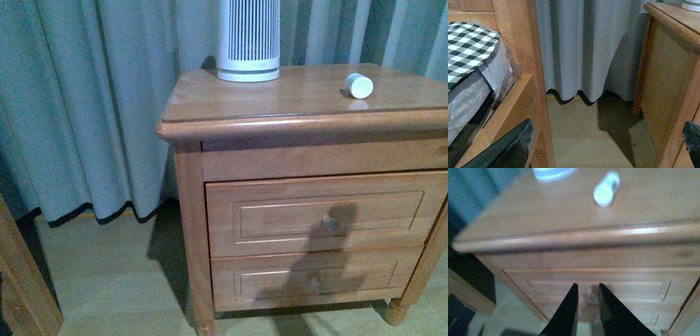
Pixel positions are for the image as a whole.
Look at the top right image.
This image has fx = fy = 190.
Input: How big is the sideways gap from the hand to the nightstand @ [675, 80], and which way?
Output: right: 19.3 cm
